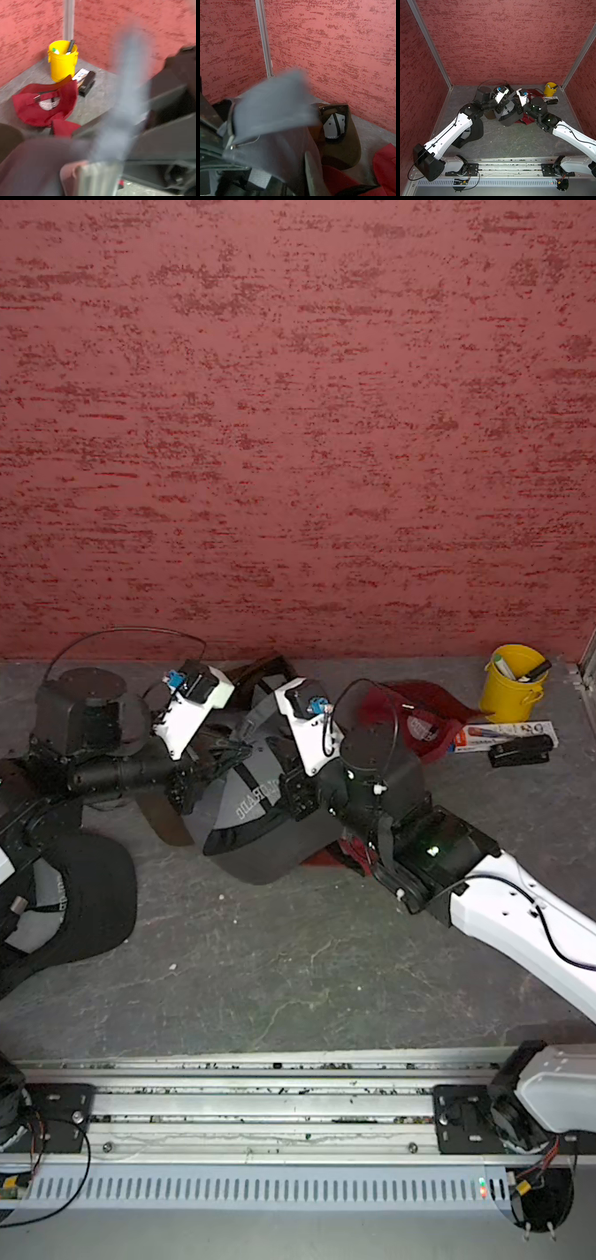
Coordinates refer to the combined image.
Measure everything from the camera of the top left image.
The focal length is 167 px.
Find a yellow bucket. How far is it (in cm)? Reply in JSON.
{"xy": [62, 64], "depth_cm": 59.3}
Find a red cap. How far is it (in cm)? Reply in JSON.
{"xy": [24, 112], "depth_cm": 48.6}
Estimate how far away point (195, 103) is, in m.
0.105
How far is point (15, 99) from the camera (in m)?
0.466
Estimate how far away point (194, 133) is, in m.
0.090
